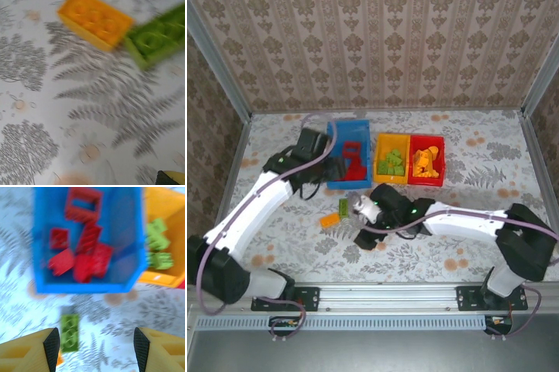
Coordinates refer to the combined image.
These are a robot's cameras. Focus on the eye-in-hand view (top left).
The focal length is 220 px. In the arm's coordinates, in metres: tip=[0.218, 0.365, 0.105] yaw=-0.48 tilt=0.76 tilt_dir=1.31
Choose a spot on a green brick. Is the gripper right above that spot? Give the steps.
Green brick: pixel (172, 29)
Spot straight below the gripper: (87, 175)
Error right in the image ≈ 0.077 m
Error up in the image ≈ 0.111 m
Image right, in the arm's axes = (cos(yaw), sin(yaw)) = (cos(-0.48), sin(-0.48)) = (0.887, -0.462)
Image up, in the arm's axes = (-sin(yaw), cos(yaw)) = (0.462, 0.887)
Move = error right × image right + error up × image up = 0.077 × (0.887, -0.462) + 0.111 × (0.462, 0.887) = (0.120, 0.063) m
Target = tip + move = (0.218, 0.365) + (0.120, 0.063) = (0.338, 0.428) m
Length of the move = √(0.120² + 0.063²) = 0.136 m
Lined up (within 0.02 m)? 0.136 ≥ 0.02, so no
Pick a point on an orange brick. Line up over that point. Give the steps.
Orange brick: pixel (95, 19)
Spot straight below the gripper: (87, 175)
Error right in the image ≈ 0.017 m
Error up in the image ≈ 0.130 m
Image right, in the arm's axes = (cos(yaw), sin(yaw)) = (cos(-0.48), sin(-0.48)) = (0.887, -0.462)
Image up, in the arm's axes = (-sin(yaw), cos(yaw)) = (0.462, 0.887)
Move = error right × image right + error up × image up = 0.017 × (0.887, -0.462) + 0.130 × (0.462, 0.887) = (0.075, 0.107) m
Target = tip + move = (0.218, 0.365) + (0.075, 0.107) = (0.293, 0.472) m
Length of the move = √(0.075² + 0.107²) = 0.131 m
Lined up before moving (within 0.02 m)? 0.131 ≥ 0.02, so no
